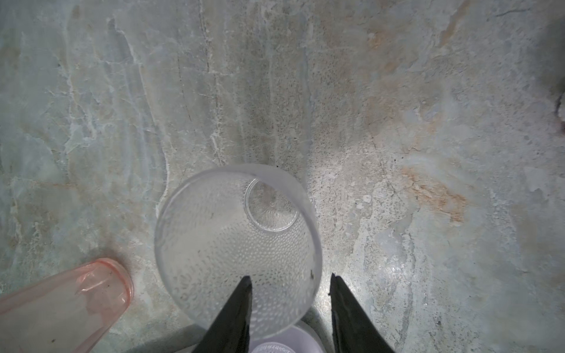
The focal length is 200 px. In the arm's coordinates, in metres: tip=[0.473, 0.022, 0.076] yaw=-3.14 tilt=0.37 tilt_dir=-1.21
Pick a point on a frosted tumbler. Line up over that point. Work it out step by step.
Frosted tumbler: pixel (57, 315)
Going straight down, the gripper lands at: (298, 232)
Error right in the picture ≈ -0.166 m
Error up in the picture ≈ -0.048 m
Picture right, in the arm's axes = (cos(yaw), sin(yaw)) = (cos(-3.14), sin(-3.14)) = (-1.000, -0.002)
Picture up, in the arm's axes = (-sin(yaw), cos(yaw)) = (0.002, -1.000)
Move = error right × picture right + error up × picture up = -0.166 × (-1.000, -0.002) + (-0.048) × (0.002, -1.000) = (0.166, 0.048) m
Goal = tip + move = (0.473, 0.022) + (0.166, 0.048) = (0.639, 0.070) m
Distance to move = √(0.166² + 0.048²) = 0.173 m
Lined up before the move (within 0.02 m)? 0.173 ≥ 0.02, so no
